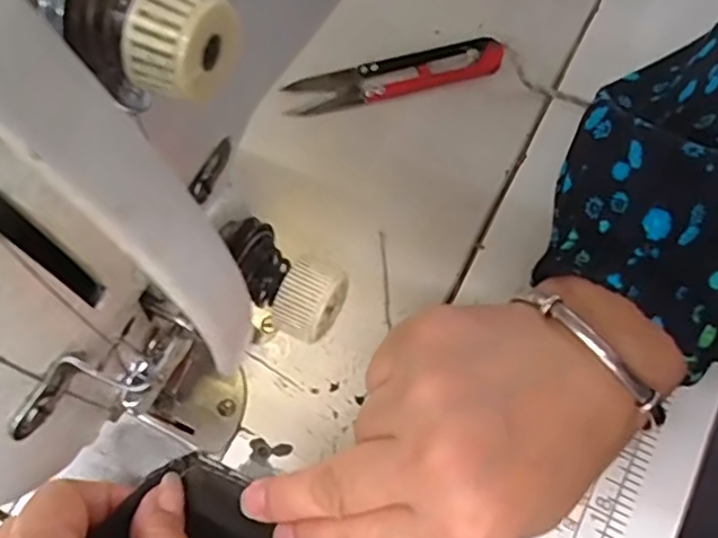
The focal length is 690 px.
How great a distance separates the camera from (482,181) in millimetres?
319

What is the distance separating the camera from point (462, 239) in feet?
1.011

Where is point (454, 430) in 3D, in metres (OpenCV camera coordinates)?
(0.028, 0.047, 0.201)

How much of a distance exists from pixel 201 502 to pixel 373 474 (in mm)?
84

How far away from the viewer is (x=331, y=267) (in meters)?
0.303

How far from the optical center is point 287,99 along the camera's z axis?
1.092 ft

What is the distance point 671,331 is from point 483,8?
0.646 ft

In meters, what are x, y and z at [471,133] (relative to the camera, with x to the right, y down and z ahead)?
(0.053, -0.064, 0.324)

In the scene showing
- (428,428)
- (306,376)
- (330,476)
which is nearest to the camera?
(428,428)

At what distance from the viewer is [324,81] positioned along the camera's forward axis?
33.6 cm

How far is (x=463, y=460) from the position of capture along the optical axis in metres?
0.198

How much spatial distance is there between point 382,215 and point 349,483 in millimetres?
127

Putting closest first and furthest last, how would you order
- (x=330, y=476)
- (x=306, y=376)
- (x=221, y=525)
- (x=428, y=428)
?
1. (x=428, y=428)
2. (x=330, y=476)
3. (x=221, y=525)
4. (x=306, y=376)

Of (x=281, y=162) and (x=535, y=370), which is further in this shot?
(x=281, y=162)

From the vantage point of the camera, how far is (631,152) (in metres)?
0.242

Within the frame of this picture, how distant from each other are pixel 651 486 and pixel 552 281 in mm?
90

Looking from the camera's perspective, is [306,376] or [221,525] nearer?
[221,525]

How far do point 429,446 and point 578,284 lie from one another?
0.268ft

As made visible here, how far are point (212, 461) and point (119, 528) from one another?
0.142 ft

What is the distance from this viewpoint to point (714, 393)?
267 millimetres

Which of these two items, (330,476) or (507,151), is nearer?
(330,476)

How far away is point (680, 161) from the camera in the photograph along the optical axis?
230 mm

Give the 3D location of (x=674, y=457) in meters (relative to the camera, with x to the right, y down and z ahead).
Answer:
(0.120, 0.072, 0.266)
